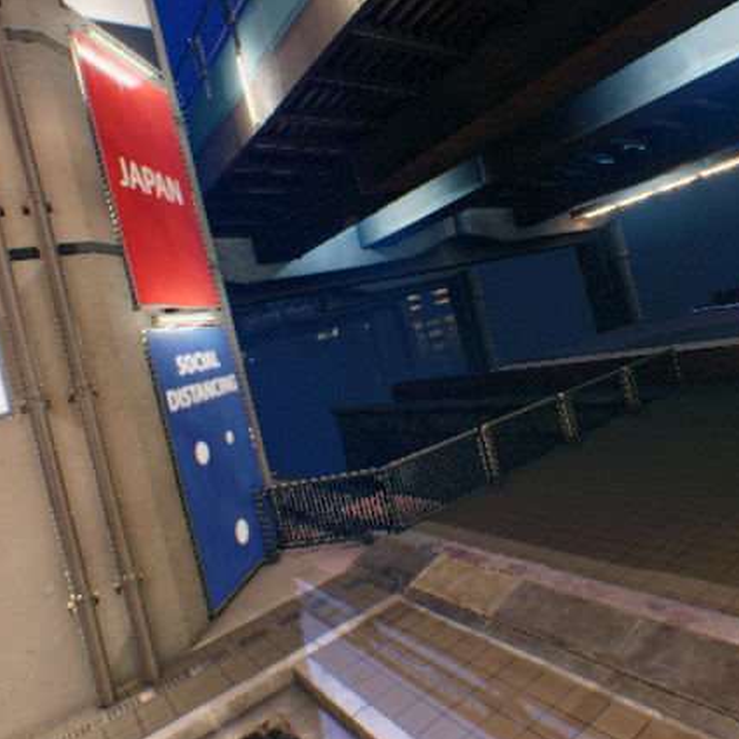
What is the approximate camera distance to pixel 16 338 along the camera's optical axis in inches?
268

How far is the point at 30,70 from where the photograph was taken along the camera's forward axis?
7369 millimetres

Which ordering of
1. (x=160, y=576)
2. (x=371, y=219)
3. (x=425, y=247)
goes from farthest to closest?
1. (x=425, y=247)
2. (x=371, y=219)
3. (x=160, y=576)

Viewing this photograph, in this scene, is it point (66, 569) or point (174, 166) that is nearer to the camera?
point (66, 569)

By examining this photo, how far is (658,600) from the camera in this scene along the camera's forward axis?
590 cm

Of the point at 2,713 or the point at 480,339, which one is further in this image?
the point at 480,339

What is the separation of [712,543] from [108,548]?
7600 millimetres

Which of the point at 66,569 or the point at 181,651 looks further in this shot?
the point at 181,651

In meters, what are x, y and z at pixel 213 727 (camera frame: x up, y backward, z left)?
(-3.92, -6.47, 1.73)

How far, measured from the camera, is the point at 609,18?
30.7 ft

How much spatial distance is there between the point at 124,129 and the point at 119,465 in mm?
5368

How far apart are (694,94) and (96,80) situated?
1475 cm

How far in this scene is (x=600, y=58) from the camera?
34.6ft

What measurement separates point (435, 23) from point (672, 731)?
11.9m

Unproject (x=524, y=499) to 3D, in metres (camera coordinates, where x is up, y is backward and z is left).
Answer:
(-2.23, -9.88, -2.70)

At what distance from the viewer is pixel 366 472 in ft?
32.6

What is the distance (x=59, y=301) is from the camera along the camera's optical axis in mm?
7075

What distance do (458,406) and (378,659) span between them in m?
16.5

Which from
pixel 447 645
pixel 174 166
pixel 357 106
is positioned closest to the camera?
pixel 447 645

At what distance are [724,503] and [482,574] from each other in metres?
3.53

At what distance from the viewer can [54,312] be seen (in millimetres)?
7358

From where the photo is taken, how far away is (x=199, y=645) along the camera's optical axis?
8.05 metres

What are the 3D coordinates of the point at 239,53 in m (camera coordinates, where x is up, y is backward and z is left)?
(7.93, -13.35, 3.25)
